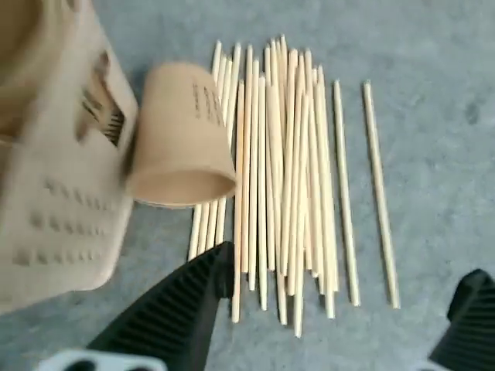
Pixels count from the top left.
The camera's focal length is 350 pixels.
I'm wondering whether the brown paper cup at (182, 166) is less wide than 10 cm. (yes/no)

yes

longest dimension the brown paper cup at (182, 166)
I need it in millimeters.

104 mm

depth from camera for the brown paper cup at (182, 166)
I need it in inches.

8.0 in

